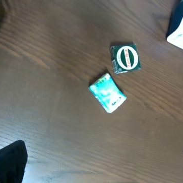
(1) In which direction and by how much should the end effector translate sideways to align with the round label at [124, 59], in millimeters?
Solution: right 48 mm
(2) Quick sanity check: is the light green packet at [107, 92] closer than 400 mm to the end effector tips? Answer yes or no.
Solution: yes
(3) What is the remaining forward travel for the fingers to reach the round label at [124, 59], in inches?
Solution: 12.4 in
